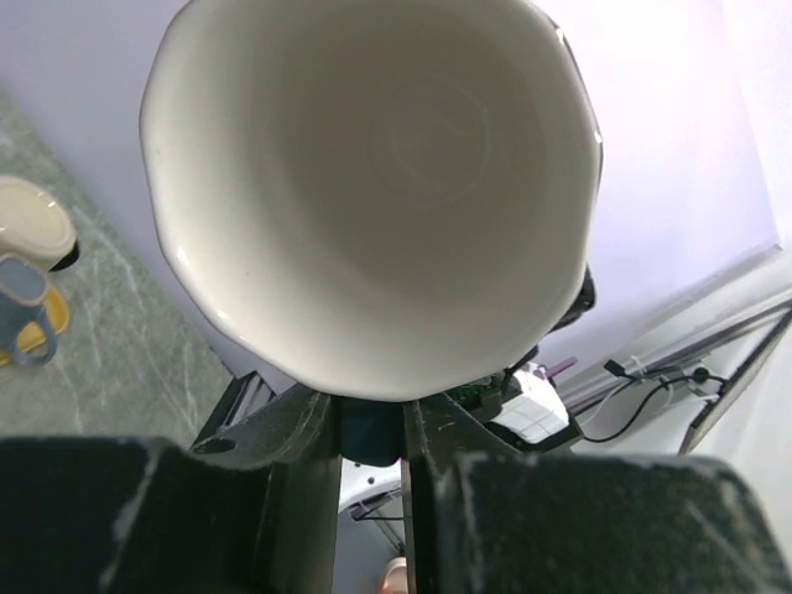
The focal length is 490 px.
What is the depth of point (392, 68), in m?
0.109
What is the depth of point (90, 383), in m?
0.491
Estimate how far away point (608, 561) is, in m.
0.029
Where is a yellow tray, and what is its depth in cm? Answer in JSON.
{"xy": [31, 339], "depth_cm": 45.0}
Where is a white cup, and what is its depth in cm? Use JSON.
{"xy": [373, 167], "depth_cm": 12.1}
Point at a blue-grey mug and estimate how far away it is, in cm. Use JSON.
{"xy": [22, 284], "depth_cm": 36.7}
